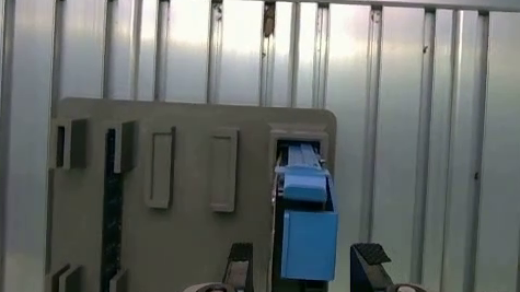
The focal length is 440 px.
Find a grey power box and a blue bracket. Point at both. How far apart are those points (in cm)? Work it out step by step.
Grey power box: at (159, 185), depth ≈ 31.2 cm
Blue bracket: at (309, 242), depth ≈ 16.6 cm
Gap in the image plane ≈ 9.7 cm
Depth gap = 31.2 - 16.6 = 14.6 cm
Distance = √(gap in the image plane² + depth gap²) = √(9.7² + 14.6²) = 17.5 cm
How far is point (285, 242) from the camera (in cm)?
16.5
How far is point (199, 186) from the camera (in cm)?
31.8
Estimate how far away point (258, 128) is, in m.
0.317
